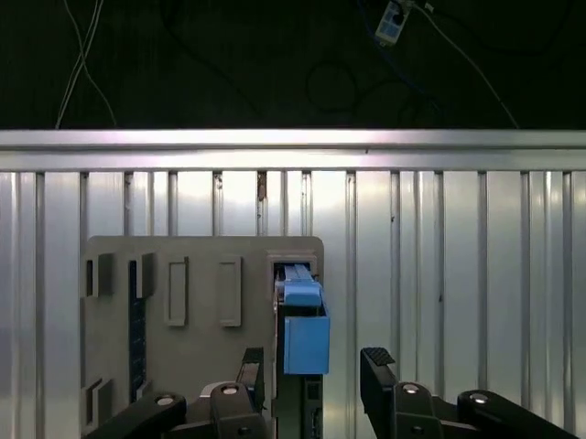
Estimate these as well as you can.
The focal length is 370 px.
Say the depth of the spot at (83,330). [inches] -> About 12.7 inches.
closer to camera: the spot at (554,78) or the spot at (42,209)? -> The spot at (42,209).
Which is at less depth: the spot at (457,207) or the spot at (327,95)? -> The spot at (457,207).
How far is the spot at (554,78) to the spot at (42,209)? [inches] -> About 57.3 inches.
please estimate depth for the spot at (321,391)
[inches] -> About 6.7 inches.
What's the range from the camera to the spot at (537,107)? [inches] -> About 46.2 inches.
